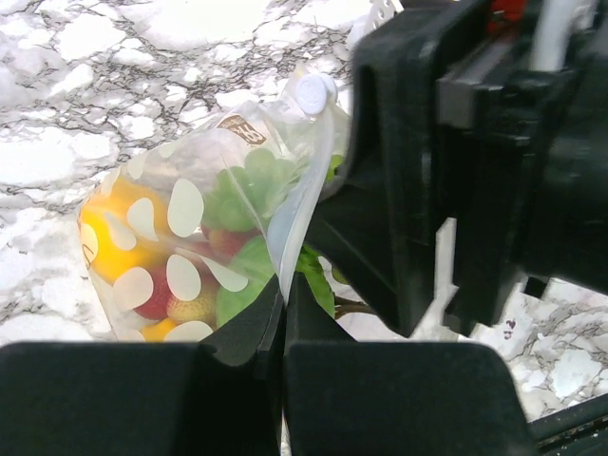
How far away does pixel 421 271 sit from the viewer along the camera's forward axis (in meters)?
0.11

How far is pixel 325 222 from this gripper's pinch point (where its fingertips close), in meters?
0.03

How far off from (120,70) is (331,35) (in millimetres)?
203

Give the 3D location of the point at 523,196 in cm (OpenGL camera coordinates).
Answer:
(4.5, 0.8, -7.7)

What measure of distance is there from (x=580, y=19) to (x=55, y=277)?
0.36 m

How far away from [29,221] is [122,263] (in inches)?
5.71

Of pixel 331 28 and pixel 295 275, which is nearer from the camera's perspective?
pixel 295 275

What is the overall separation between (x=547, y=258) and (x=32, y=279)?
361 mm

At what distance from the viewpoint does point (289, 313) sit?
0.328 ft

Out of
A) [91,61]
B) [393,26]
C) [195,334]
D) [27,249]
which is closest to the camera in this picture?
[393,26]

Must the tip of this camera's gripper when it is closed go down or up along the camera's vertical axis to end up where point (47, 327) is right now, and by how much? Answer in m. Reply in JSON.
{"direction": "down", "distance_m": 0.059}

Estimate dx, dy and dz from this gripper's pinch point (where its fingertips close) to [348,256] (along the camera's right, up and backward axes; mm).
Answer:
(24, 9, -4)

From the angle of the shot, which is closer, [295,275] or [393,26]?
[393,26]

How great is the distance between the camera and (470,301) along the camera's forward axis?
10.7 cm

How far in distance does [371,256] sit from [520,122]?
8.0cm

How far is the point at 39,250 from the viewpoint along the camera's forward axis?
1.016 feet

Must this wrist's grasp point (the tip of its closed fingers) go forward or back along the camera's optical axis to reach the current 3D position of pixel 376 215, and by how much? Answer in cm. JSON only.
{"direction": "back", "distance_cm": 2.5}

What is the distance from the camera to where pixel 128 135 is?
0.33 meters

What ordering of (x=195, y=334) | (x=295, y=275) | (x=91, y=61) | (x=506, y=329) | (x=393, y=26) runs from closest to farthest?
(x=393, y=26)
(x=295, y=275)
(x=195, y=334)
(x=91, y=61)
(x=506, y=329)

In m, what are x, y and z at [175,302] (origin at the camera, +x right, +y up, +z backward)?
(-0.073, -0.039, -0.207)

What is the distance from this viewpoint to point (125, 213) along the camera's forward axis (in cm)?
22.7

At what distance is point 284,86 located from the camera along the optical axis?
0.36 metres

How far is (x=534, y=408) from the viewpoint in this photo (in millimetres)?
354

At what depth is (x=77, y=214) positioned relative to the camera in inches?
12.50

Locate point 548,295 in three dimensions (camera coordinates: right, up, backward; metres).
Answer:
(0.242, -0.063, -0.370)

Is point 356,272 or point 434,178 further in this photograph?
point 356,272

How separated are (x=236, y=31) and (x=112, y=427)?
1.285 feet
